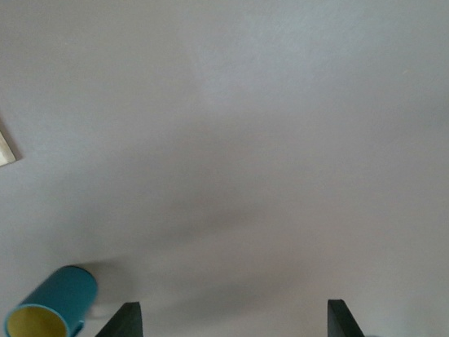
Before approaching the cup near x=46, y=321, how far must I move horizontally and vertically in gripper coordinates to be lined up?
Move 291 mm left and 161 mm down.
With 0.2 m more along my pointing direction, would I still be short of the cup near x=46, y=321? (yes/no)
yes
